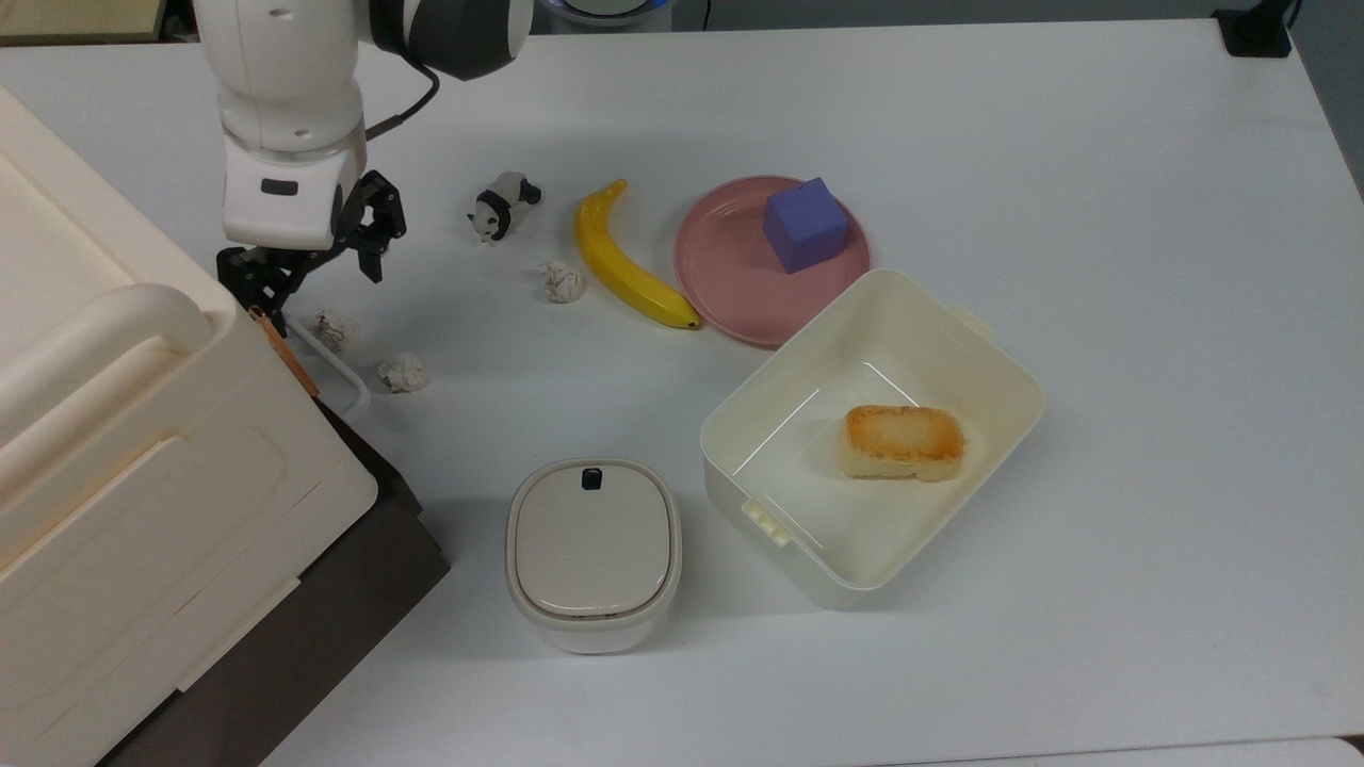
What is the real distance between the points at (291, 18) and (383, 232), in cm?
27.7
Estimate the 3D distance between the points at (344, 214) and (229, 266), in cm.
9.2
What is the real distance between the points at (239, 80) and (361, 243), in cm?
21.3
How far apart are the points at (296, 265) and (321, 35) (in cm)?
22.4
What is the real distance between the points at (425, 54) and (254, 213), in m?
0.147
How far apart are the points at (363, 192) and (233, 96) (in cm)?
17.7
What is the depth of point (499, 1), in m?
0.584
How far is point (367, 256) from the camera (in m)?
0.791
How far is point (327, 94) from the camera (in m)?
0.566
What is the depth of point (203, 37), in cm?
53.1
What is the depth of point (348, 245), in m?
0.734
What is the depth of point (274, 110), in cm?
56.2
